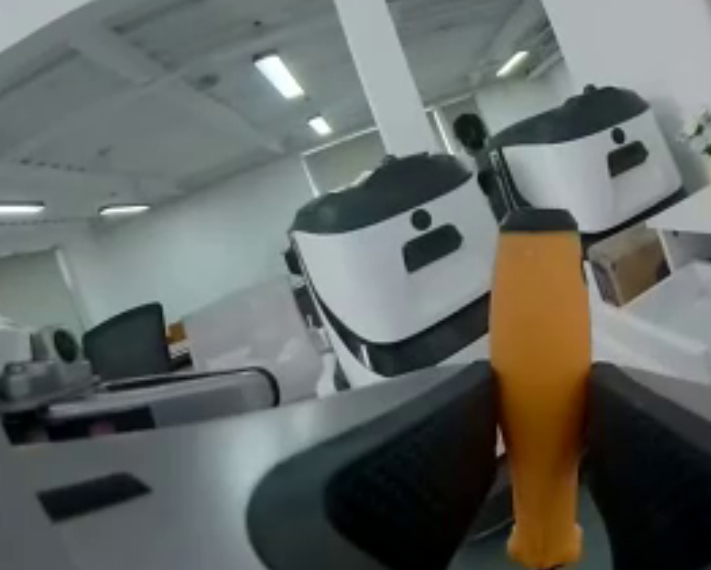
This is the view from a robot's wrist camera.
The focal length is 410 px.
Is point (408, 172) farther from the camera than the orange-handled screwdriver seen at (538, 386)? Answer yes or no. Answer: yes
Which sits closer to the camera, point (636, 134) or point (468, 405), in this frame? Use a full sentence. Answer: From the camera's viewpoint, the closer of point (636, 134) and point (468, 405) is point (468, 405).
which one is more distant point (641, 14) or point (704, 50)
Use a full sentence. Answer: Measured from the camera, the farther of point (641, 14) and point (704, 50) is point (641, 14).
